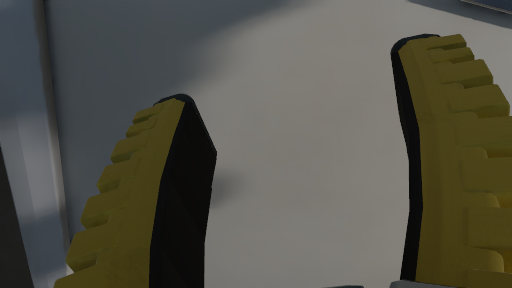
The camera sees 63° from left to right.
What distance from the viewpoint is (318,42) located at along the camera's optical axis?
0.993 ft

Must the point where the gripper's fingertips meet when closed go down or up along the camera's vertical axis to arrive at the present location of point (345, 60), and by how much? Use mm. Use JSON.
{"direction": "up", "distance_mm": 51}

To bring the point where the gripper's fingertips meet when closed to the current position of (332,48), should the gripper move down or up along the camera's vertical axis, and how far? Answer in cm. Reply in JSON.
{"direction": "up", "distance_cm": 5.9}

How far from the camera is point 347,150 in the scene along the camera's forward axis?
0.37 metres

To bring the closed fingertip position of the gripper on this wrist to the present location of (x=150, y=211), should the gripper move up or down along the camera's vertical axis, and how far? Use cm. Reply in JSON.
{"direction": "down", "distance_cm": 2.6}

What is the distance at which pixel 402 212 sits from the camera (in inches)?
16.29

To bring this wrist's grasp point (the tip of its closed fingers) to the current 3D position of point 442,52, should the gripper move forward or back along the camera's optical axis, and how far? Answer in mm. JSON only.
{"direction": "back", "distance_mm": 29}

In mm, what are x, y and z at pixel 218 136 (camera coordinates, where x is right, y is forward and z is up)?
(-33, 368, 7)

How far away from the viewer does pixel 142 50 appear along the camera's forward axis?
0.32 m

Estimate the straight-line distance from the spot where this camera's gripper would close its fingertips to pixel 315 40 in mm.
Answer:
177

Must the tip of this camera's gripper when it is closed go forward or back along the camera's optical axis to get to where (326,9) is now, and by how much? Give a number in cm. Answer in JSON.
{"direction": "forward", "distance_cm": 14.7}

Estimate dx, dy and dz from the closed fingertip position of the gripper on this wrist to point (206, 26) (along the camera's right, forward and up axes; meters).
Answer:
(-0.049, 0.162, 0.074)

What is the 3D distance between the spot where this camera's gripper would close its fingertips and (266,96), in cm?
19.9

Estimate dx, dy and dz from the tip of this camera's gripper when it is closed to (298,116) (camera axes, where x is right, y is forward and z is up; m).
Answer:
(0.022, 0.208, 0.012)

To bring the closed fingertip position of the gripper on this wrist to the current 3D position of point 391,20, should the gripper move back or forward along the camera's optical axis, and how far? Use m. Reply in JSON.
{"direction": "forward", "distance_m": 0.148}

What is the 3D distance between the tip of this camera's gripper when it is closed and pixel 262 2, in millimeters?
171

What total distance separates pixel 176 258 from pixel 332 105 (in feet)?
0.86

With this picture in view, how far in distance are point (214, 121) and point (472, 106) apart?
281 mm

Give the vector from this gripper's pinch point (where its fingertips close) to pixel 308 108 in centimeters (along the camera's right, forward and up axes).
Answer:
(3.0, 20.2, 1.8)

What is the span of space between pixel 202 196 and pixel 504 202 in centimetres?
8.2
